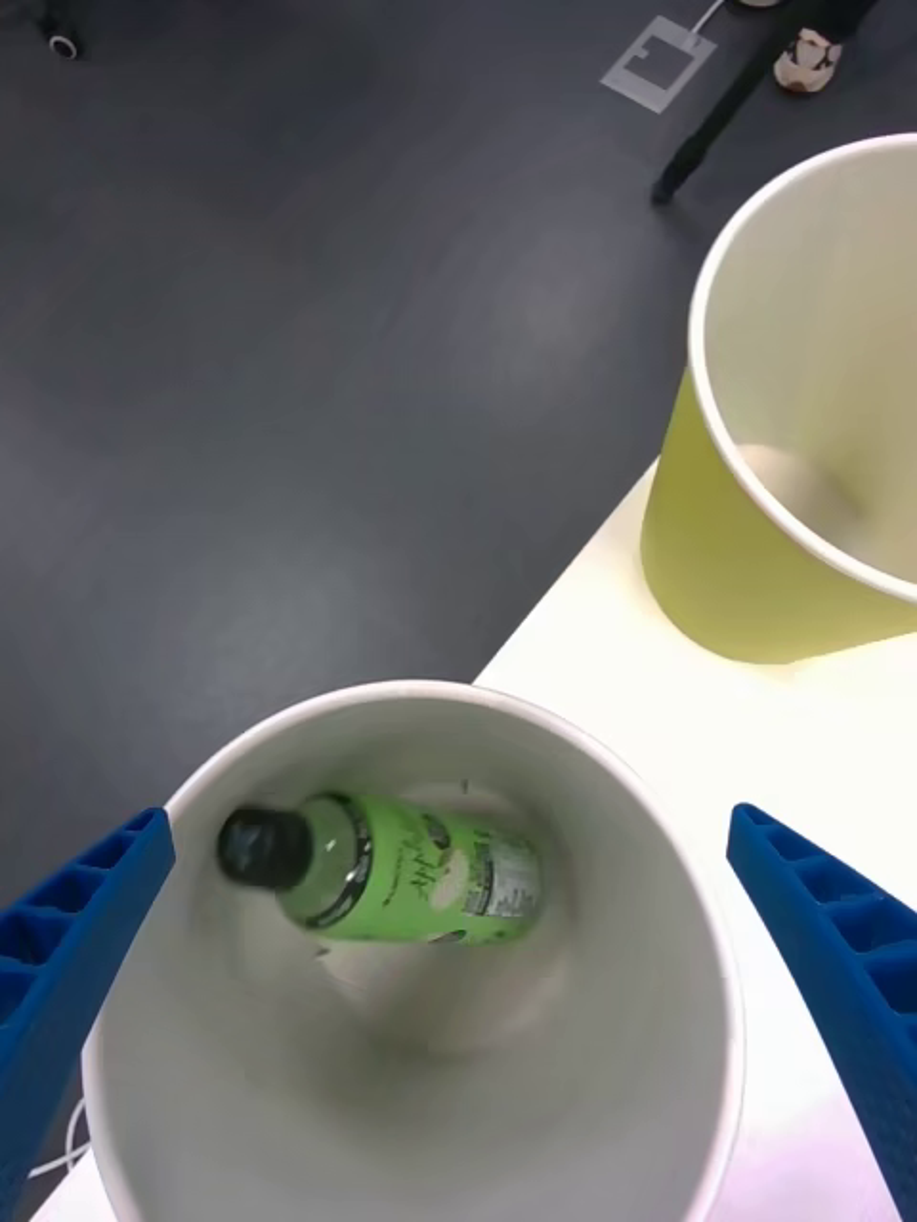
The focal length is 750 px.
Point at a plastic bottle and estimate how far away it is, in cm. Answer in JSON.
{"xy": [409, 888], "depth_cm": 31.4}
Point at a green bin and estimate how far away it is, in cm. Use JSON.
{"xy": [746, 573], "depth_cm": 34.0}
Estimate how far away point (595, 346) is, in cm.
139.9
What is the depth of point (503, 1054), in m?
0.397
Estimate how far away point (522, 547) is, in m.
1.310
